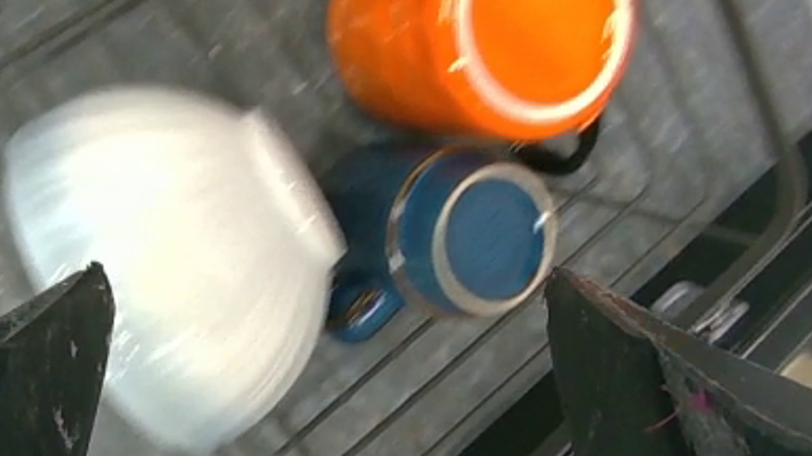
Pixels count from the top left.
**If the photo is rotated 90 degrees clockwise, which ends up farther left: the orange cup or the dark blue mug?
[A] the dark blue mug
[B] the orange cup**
A

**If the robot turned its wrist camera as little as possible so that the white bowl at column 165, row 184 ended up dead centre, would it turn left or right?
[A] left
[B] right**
A

